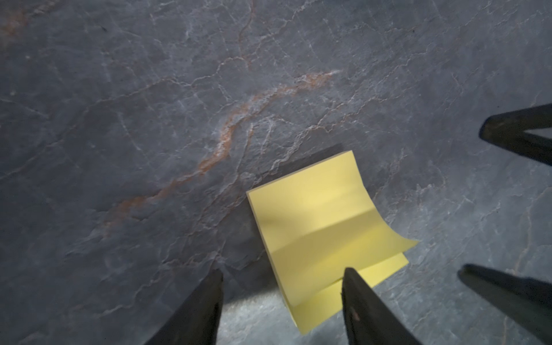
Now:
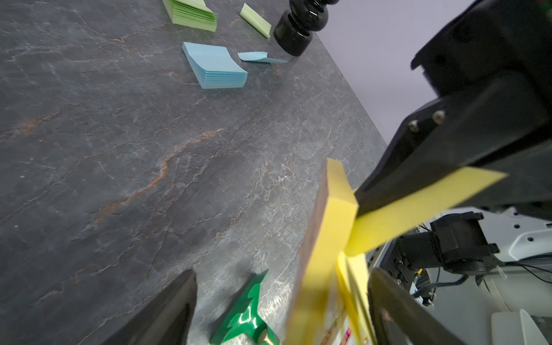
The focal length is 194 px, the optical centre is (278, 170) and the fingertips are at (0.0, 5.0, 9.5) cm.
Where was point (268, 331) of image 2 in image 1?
out of view
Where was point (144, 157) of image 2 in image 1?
[195, 114]
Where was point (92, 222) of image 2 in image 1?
[100, 227]
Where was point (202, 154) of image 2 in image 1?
[294, 121]
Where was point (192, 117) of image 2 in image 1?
[290, 39]
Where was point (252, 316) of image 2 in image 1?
out of view
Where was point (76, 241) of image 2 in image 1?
[74, 256]
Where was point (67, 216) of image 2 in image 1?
[63, 210]
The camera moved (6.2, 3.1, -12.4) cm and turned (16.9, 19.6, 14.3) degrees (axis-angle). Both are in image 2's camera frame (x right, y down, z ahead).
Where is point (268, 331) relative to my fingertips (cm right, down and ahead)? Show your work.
In image 1: out of view, so can't triangulate
Depth ≈ 19.7 cm
Right of the camera ≈ -1.0 cm
Down from the camera ≈ 15.4 cm
From the fingertips = (right, down, depth) - fingertips = (-1.0, 15.4, 19.7) - (0.0, 5.0, 9.5) = (-1.0, 10.4, 10.2) cm
Between the fingers? no
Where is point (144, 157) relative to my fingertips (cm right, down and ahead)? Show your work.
In image 1: (195, 114)
Lens distortion: small
With the camera's turn undone = (195, 114) rotated by (-16.9, -19.6, -14.3) degrees = (96, 203)
Parallax in x = 96 - 144 = -48 px
Pixels from centre = 96 - 278 = -182 px
Depth = (focal length · move right - pixels from centre · move ahead) / parallax = (194 · 6.2 - (-182) · (-12.4)) / (-48) = (1202.8 - 2256.8) / (-48) = -1054 / (-48) = 22.0 cm
Right of the camera = (x - centre x) · depth / focal length = (144 - 278) · 22.0 / 194 = -15.2 cm
Down from the camera = (y - centre y) · depth / focal length = (157 - 170) · 22.0 / 194 = -1.5 cm
From the fingertips = (right, down, depth) - fingertips = (-15.2, -1.5, 22.0) - (0.0, 5.0, 9.5) = (-15.2, -6.5, 12.5) cm
Between the fingers? no
